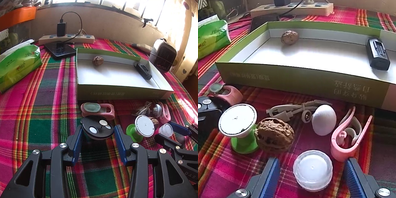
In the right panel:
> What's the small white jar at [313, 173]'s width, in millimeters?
It's about 27 millimeters across.
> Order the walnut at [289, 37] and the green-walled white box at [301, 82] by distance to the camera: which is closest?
The green-walled white box is nearer.
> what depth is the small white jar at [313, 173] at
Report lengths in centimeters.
I'd say 11 centimeters.
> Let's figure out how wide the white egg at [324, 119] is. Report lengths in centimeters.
2 centimeters or so.
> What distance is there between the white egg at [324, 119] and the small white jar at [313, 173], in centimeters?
Straight line: 4 centimeters.
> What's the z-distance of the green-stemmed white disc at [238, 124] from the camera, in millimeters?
119 millimeters from the camera.
